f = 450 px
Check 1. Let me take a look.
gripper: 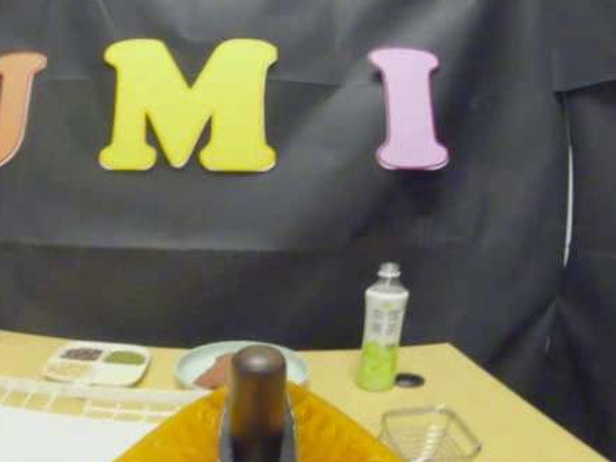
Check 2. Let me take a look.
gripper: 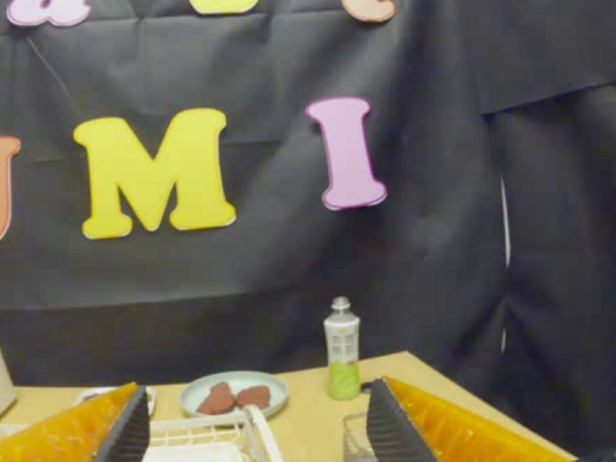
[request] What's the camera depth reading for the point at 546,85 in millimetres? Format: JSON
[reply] {"estimate_mm": 835}
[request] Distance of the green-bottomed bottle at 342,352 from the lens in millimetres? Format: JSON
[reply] {"estimate_mm": 707}
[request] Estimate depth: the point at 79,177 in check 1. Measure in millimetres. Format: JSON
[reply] {"estimate_mm": 733}
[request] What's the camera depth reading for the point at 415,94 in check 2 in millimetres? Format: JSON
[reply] {"estimate_mm": 1052}
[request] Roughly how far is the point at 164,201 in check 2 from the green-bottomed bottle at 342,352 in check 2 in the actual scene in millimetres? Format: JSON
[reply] {"estimate_mm": 501}
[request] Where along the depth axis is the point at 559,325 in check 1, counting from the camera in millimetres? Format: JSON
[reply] {"estimate_mm": 912}
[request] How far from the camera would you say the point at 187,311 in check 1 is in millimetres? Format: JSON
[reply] {"estimate_mm": 796}
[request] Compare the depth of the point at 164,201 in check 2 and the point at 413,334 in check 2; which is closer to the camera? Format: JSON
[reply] {"estimate": "point at 164,201 in check 2"}
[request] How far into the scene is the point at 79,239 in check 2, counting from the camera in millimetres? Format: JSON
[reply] {"estimate_mm": 844}
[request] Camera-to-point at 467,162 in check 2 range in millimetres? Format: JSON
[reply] {"estimate_mm": 1052}
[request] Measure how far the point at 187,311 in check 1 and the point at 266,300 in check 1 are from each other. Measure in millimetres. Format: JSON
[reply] {"estimate_mm": 149}
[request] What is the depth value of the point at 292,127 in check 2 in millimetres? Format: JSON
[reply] {"estimate_mm": 968}
